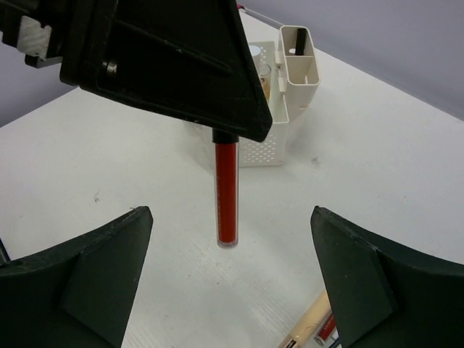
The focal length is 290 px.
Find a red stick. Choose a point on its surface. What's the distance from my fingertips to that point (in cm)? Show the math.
Where the fingertips would meet: at (229, 213), depth ≈ 14.9 cm
Red stick: at (228, 192), depth ≈ 15.0 cm
Forward = object depth − fingertip depth = 15.0 − 14.9 = 0.1 cm
Right of the fingertips ≈ -0.1 cm
Down from the fingertips ≈ -1.1 cm
Distance = √(forward² + right² + down²) = √(0.1² + (-0.1)² + (-1.1)²) = 1.1 cm
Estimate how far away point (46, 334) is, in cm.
6.9
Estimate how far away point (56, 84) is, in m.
0.622
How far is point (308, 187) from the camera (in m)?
0.441
